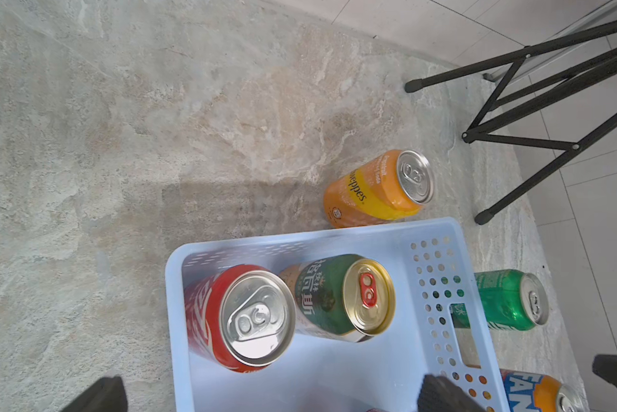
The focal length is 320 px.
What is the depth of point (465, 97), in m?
0.609
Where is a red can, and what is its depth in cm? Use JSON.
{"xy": [241, 315], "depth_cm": 19.2}
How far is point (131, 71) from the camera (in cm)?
31.5
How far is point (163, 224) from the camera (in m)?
0.295
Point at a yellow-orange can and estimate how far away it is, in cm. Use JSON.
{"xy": [384, 192], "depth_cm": 30.4}
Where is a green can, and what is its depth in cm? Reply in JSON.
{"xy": [342, 288], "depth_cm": 23.3}
